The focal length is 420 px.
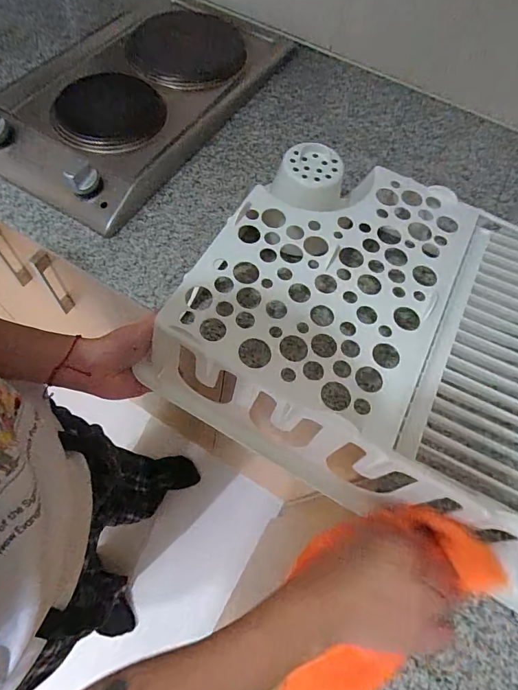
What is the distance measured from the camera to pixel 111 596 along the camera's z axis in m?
1.069

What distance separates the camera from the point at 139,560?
1130 mm

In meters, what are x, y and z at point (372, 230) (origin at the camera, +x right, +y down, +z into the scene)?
(0.114, -0.117, 0.420)

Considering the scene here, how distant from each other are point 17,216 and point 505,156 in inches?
28.07

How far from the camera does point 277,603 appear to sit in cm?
31.8

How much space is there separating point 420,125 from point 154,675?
29.27 inches

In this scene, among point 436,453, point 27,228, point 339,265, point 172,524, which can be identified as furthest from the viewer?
point 172,524

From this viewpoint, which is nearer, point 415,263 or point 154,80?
point 415,263

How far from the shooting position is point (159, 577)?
1.121 meters

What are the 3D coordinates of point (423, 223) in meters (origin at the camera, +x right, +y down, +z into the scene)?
(0.172, -0.129, 0.437)

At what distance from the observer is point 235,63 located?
66.6 cm

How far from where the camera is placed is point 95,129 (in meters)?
0.551

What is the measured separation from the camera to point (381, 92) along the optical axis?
26.71 inches

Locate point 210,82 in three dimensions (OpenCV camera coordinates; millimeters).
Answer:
(-78, -421, 627)

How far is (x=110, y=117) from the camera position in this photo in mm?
552

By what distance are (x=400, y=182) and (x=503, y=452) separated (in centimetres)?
28.4

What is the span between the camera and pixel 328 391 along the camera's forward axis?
34.9 cm

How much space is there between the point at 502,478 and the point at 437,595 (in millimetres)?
102

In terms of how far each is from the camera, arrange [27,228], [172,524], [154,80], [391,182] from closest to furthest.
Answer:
[391,182] → [27,228] → [154,80] → [172,524]

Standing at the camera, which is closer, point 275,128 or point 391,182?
point 391,182

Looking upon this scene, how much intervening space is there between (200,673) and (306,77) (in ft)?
2.566

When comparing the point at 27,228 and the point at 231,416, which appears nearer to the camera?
the point at 231,416

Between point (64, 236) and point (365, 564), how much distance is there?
47.3 cm
